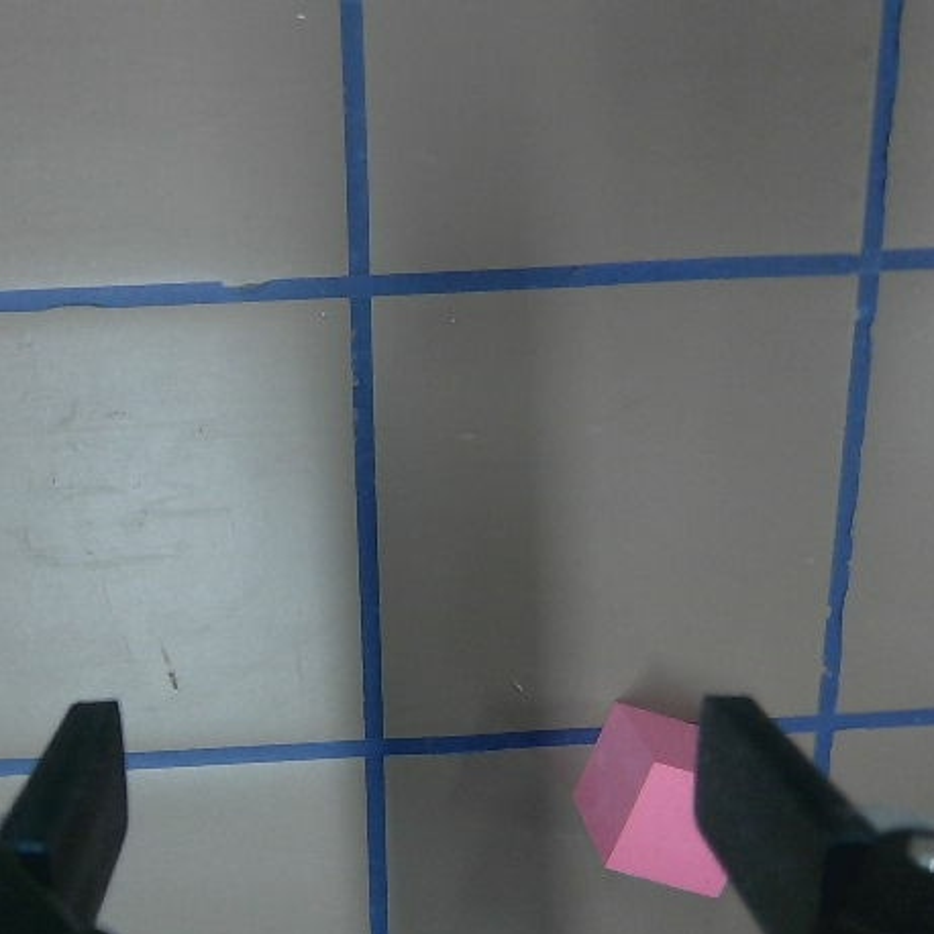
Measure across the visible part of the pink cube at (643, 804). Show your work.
Physical size ≈ 8.4 cm
Edges: (624, 705), (659, 881)
Size in pixels = √((659 - 624)² + (881 - 705)²) = 179 px
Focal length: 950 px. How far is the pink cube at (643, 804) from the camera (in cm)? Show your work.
Depth = focal length × physical size / size in pixels = 950 × 8.4 / 179 = 44.6 cm
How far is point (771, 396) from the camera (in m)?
0.459
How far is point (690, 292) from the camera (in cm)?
44.5
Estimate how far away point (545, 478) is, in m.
0.466
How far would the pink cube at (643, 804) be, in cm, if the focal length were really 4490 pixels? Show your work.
Depth = focal length × physical size / size in pixels = 4490 × 8.4 / 179 = 210.7 cm
